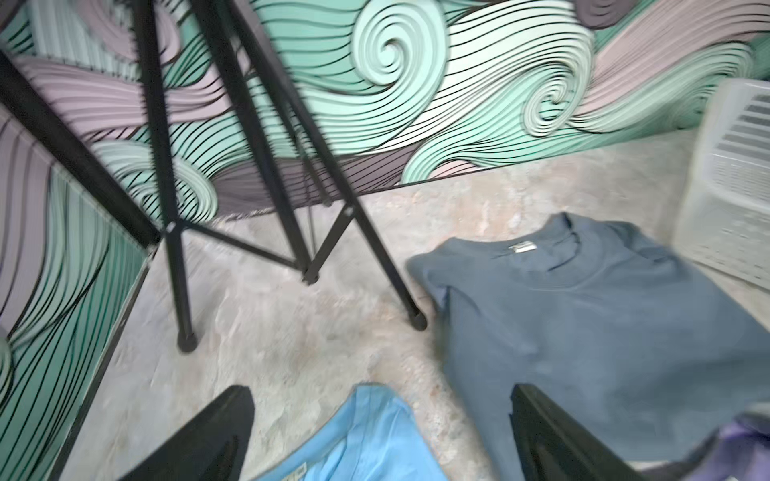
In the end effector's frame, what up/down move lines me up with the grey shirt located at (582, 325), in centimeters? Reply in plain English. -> The TCP, moving up or down in the end effector's frame to center on the grey shirt located at (582, 325), needs to go 11.3 centimeters down.
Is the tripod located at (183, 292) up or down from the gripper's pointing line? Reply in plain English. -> To aim directly at the tripod located at (183, 292), the end effector must shift, in its own frame, down.
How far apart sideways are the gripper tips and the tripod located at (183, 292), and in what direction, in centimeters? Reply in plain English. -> Taken left-right from the claw, the tripod located at (183, 292) is located 18.5 centimeters to the left.
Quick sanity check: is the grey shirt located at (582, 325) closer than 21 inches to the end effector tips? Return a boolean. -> True
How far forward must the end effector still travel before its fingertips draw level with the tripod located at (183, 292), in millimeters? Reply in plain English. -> Along where the gripper points, the separation between its tips and the tripod located at (183, 292) is 143 millimeters.
